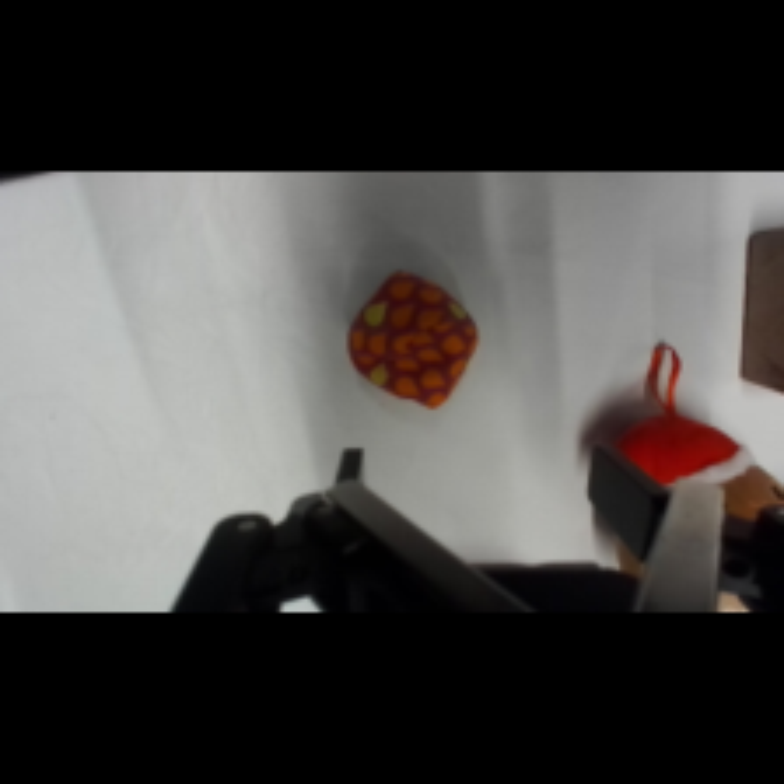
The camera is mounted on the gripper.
I'm wondering whether the ball is less wide than 100 mm. Answer: yes
In this picture, how far from the camera is the ball? No need to be exact. Answer in a sentence. Answer: The ball sits about 204 mm away.
